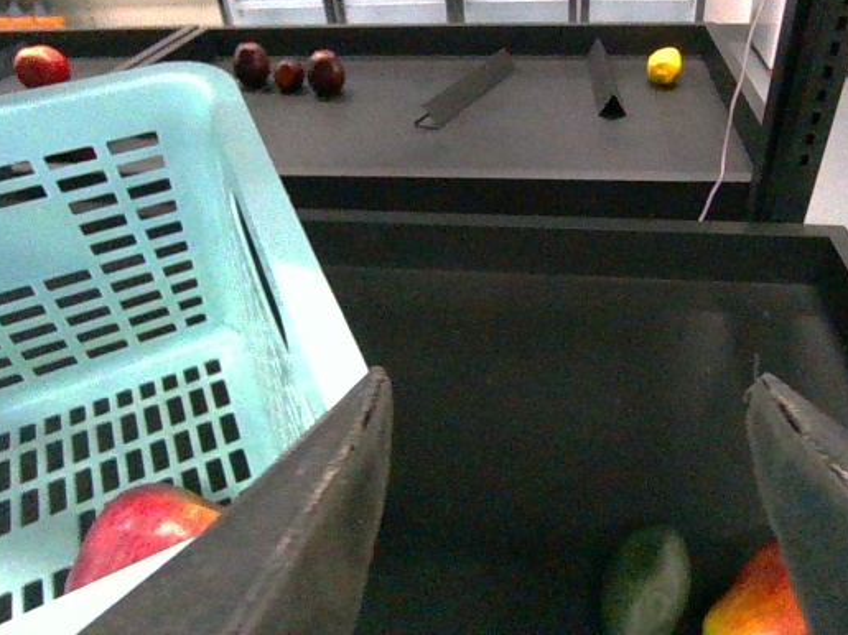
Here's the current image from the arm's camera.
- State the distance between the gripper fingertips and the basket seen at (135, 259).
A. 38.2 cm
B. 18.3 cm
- A
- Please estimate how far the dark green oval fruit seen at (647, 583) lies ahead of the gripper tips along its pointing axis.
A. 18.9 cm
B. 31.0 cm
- A
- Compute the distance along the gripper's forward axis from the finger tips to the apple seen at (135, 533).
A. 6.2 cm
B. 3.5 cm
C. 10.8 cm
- C
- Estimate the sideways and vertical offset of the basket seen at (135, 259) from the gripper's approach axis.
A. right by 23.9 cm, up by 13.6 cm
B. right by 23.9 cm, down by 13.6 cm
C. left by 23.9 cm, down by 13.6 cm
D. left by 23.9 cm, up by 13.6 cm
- C
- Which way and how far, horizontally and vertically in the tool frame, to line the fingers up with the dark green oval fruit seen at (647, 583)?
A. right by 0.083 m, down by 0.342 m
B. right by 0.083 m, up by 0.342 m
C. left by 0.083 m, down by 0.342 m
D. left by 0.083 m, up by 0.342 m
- A
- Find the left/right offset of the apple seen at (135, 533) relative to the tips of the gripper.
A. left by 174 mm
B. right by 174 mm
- A
